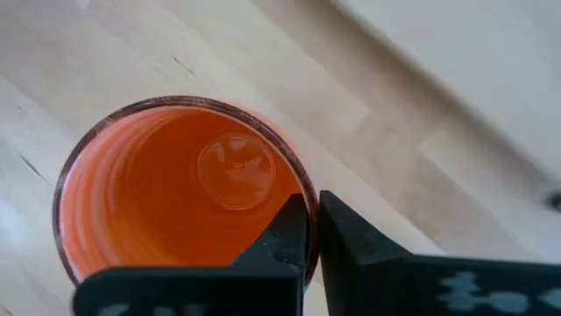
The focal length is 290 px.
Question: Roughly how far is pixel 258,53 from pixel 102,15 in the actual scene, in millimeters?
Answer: approx. 137 mm

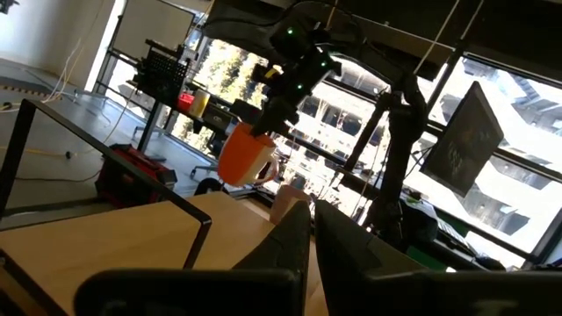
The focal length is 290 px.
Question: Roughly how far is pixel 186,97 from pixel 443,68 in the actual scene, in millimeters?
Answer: approx. 2581 mm

